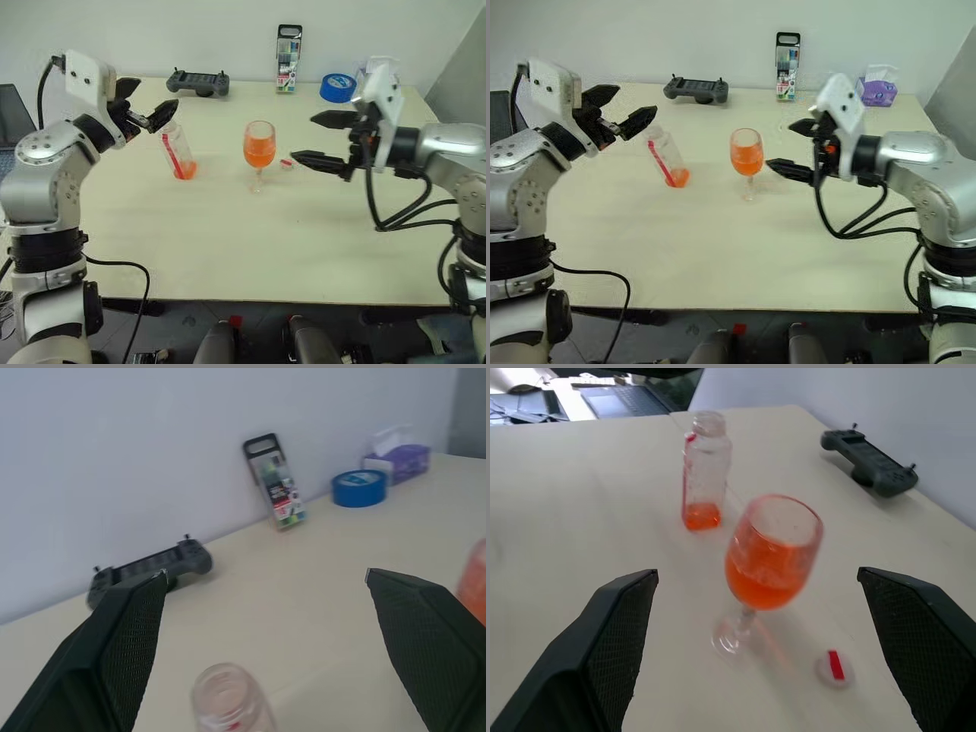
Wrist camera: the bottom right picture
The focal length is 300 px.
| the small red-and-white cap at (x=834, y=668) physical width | 4 cm |
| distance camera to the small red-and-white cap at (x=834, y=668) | 30 cm |
